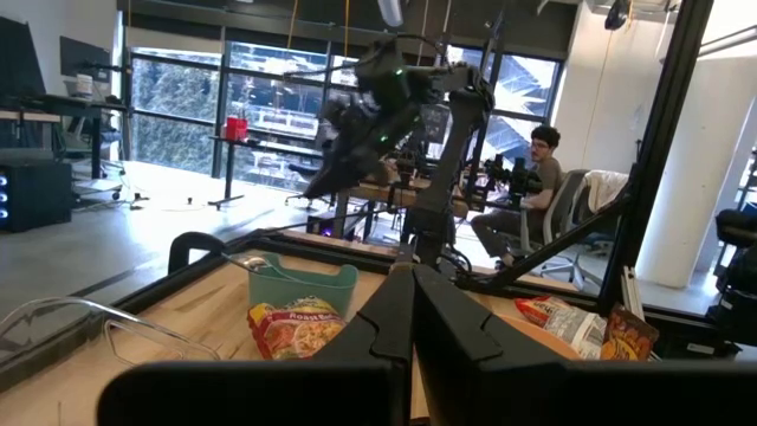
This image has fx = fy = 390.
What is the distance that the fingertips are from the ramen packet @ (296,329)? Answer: roughly 342 millimetres
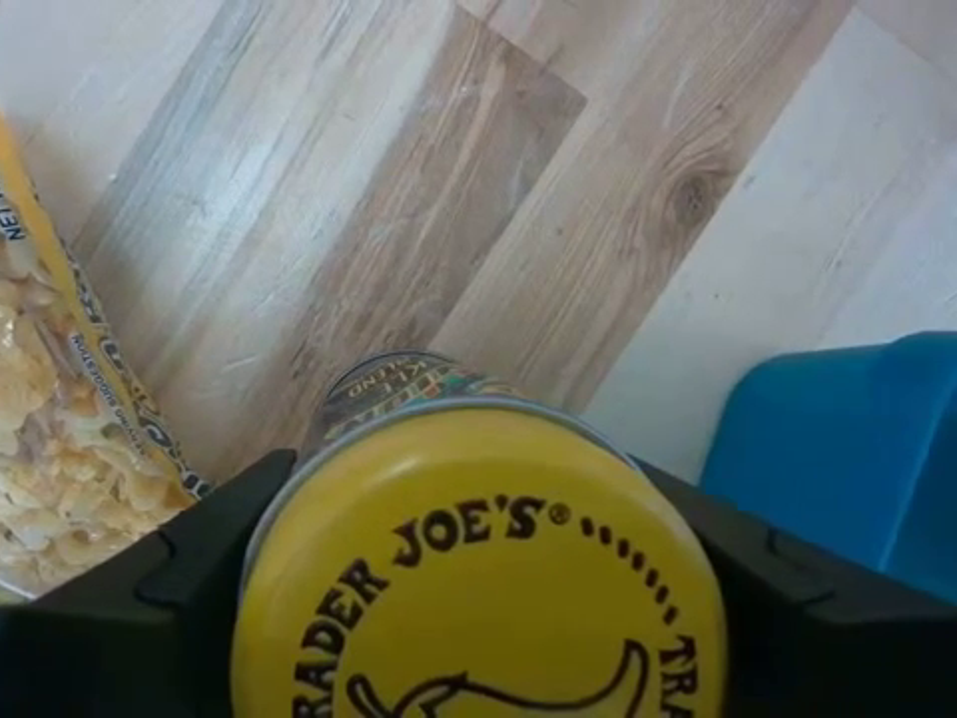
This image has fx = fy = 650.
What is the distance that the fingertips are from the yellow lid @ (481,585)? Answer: roughly 51 millimetres
